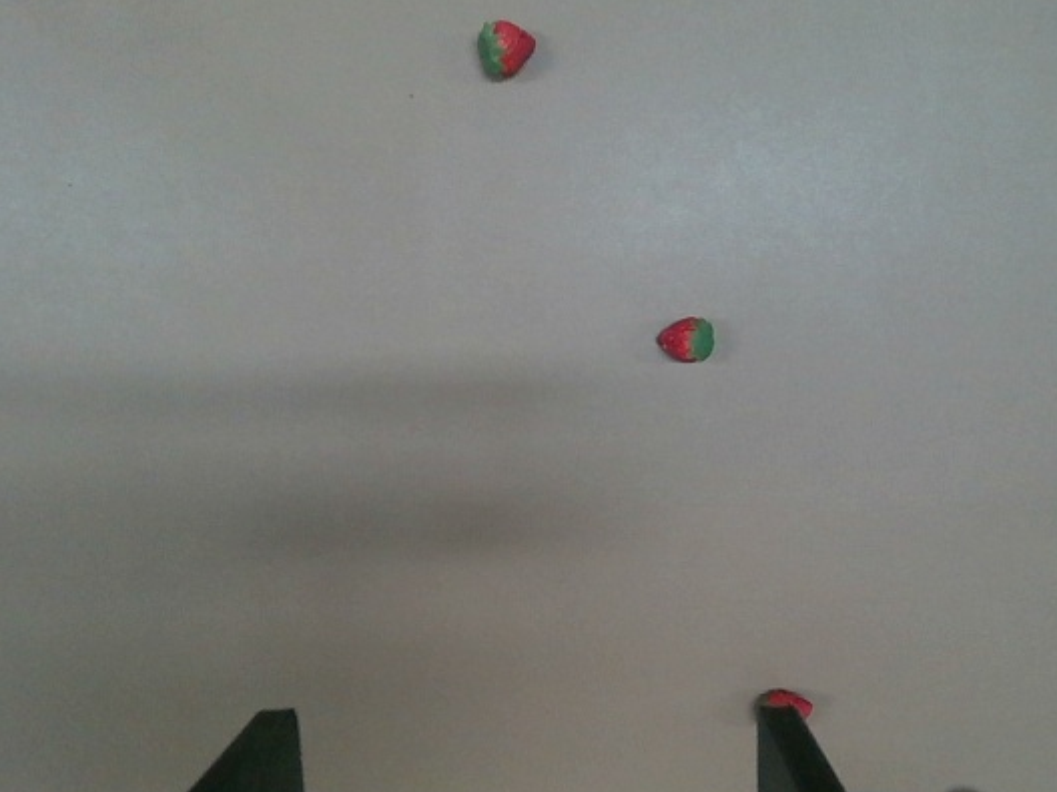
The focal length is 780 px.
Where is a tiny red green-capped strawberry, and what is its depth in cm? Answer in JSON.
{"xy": [506, 45], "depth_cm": 48.6}
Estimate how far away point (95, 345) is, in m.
0.56
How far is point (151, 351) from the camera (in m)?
0.56
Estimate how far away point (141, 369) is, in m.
0.56
